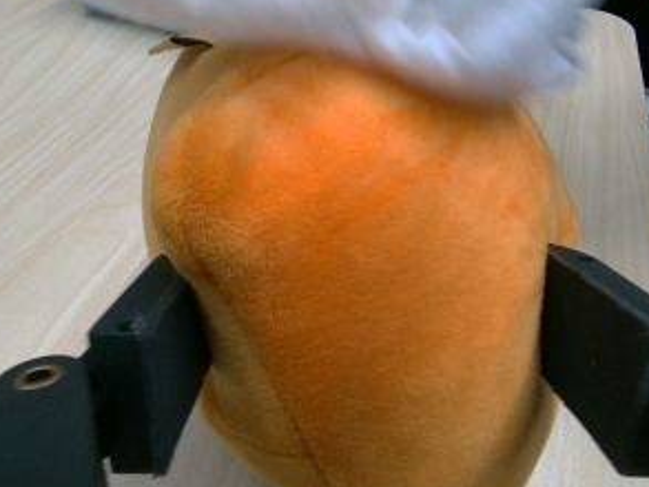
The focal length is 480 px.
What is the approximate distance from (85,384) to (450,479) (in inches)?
2.24

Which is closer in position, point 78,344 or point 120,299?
point 120,299

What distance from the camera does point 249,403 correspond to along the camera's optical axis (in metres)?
0.079

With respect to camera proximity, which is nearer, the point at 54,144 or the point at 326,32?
the point at 326,32

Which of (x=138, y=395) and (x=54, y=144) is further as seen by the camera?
(x=54, y=144)

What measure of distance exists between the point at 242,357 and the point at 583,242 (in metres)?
0.192

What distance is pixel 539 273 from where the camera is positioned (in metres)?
0.082

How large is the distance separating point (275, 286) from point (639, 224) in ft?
0.730

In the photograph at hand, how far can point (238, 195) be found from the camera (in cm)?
6.7

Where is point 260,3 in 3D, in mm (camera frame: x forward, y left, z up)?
(69, 9, 35)

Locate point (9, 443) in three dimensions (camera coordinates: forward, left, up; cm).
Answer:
(5.2, 3.4, -2.2)

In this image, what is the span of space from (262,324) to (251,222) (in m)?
0.015

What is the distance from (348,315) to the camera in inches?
2.72

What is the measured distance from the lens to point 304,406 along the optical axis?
0.241 ft

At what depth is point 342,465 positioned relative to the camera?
7.6 cm

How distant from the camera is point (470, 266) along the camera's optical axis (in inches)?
2.81

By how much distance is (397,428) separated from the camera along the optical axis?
0.240ft

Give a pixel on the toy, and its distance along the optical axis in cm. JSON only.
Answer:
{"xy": [357, 264], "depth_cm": 6.8}
